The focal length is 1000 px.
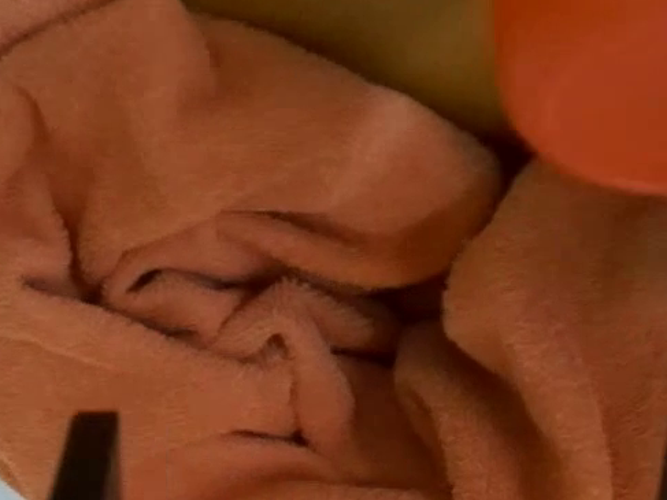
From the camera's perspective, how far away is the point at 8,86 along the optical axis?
0.269 m

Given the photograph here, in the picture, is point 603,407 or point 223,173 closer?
point 223,173

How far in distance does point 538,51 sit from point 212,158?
128mm

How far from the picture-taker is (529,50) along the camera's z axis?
0.146 meters

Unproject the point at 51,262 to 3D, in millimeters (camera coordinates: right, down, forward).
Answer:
(-84, 3, 291)

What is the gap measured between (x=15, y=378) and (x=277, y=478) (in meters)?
0.091

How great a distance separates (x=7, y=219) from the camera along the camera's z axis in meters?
0.292

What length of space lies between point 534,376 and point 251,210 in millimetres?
95

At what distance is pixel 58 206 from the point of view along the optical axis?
0.298 m

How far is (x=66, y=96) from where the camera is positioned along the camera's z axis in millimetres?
260

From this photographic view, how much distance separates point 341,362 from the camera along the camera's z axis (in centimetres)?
36.4

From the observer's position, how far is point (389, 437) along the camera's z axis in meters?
0.340

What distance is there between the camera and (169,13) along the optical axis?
0.251 m

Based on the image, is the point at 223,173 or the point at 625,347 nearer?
the point at 223,173

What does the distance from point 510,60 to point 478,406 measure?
17.9cm

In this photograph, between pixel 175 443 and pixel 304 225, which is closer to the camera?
pixel 175 443

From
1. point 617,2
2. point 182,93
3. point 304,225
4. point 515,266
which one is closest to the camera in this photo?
point 617,2

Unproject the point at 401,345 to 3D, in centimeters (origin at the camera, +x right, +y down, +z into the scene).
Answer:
(2.3, 3.4, 35.8)

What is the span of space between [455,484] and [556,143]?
16.8 cm

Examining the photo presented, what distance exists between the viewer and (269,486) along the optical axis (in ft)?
1.049

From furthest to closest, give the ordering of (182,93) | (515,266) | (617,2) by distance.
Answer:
(515,266)
(182,93)
(617,2)

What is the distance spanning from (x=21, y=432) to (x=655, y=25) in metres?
0.231

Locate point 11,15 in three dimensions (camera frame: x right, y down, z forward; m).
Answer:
(-0.084, -0.061, 0.260)
